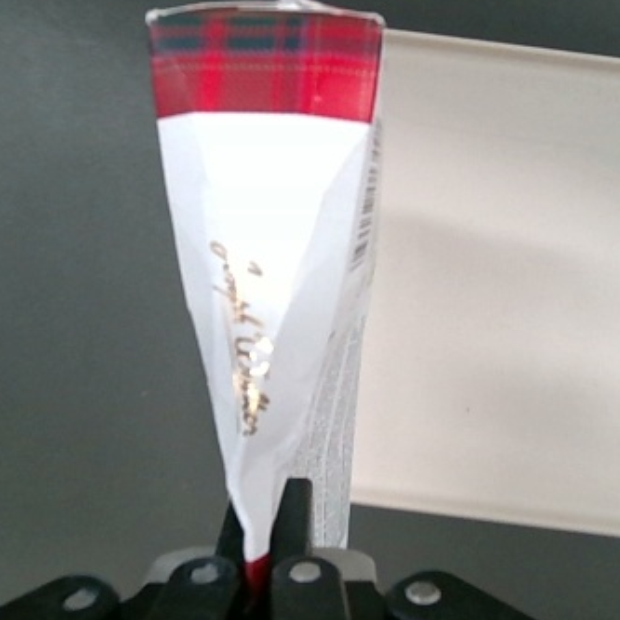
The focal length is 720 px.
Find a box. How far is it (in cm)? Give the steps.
Position in the image: (269, 233)
Endpoints: (265, 4), (265, 581)
Span in the image = 581 - 4 = 577 px
Physical span ≈ 10.0 cm
Distance from the camera = focal length · physical span / span in the image = 720 · 10.0 / 577 = 12.5 cm
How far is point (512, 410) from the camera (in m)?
0.420
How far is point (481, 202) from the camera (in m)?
0.411
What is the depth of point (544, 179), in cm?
40.9
